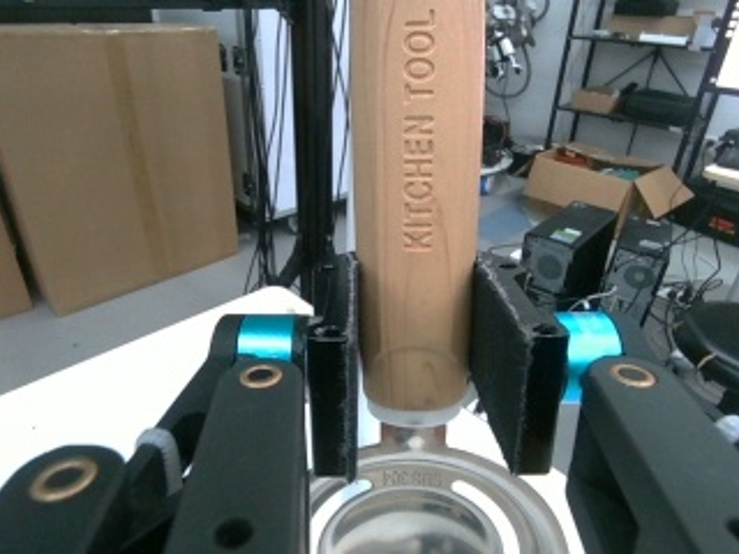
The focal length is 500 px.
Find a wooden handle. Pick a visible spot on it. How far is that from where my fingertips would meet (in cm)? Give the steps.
Where the fingertips would meet: pixel (402, 305), depth ≈ 11.2 cm
Wooden handle: pixel (419, 38), depth ≈ 8.7 cm
Forward = object depth - fingertip depth = 8.7 - 11.2 = -2.5 cm
Right of the fingertips ≈ 0.1 cm
Down from the fingertips ≈ -4.8 cm
Distance = √(forward² + right² + down²) = √((-2.5)² + 0.1² + (-4.8)²) = 5.4 cm
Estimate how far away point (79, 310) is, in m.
1.754
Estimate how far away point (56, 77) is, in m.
1.473
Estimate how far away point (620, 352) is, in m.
0.078
